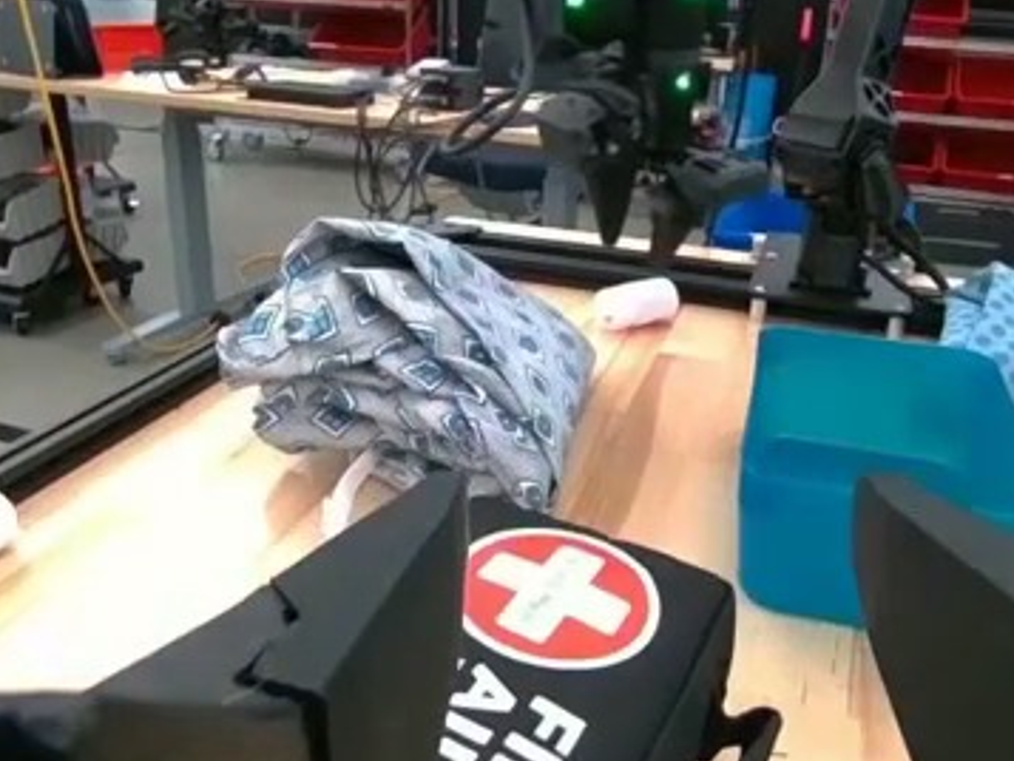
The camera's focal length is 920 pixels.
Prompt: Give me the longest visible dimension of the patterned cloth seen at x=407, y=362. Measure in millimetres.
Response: 166 mm

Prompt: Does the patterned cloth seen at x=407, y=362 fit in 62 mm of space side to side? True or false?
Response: false

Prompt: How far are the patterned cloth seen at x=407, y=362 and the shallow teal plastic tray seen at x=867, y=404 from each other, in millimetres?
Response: 261 mm

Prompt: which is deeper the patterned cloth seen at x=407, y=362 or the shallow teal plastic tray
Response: the shallow teal plastic tray

